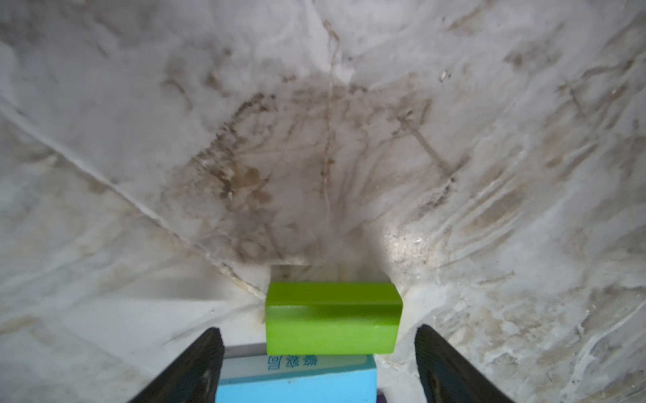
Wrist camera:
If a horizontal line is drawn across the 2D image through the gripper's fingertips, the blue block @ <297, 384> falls below it.
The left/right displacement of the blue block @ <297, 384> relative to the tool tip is 1.1 centimetres to the left.
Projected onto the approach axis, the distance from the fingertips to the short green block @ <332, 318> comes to 0.6 centimetres.
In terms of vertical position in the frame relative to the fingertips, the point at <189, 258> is further up.
